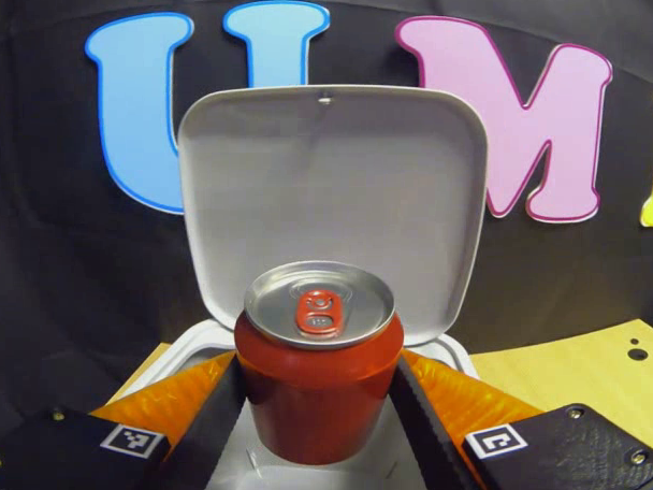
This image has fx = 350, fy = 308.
For my depth test, please say which of the spot at pixel (433, 81) and the spot at pixel (64, 314) is the farther object.
the spot at pixel (64, 314)
Tell me which of the spot at pixel (382, 210) and the spot at pixel (57, 220) sits nearer to the lens.
the spot at pixel (382, 210)
The spot at pixel (222, 394) and the spot at pixel (389, 215): which of them is farther from the lens?
the spot at pixel (389, 215)
Estimate the real-world distance between the spot at pixel (222, 394) and the spot at pixel (389, 215).
15.8 centimetres
how far away is the spot at pixel (61, 255) from the spot at pixel (57, 220)
7.4 centimetres
What is the distance between the camera and the spot at pixel (61, 255)?
47.6 centimetres
need distance the spot at pixel (382, 210) to the spot at pixel (433, 81)
27.3 centimetres
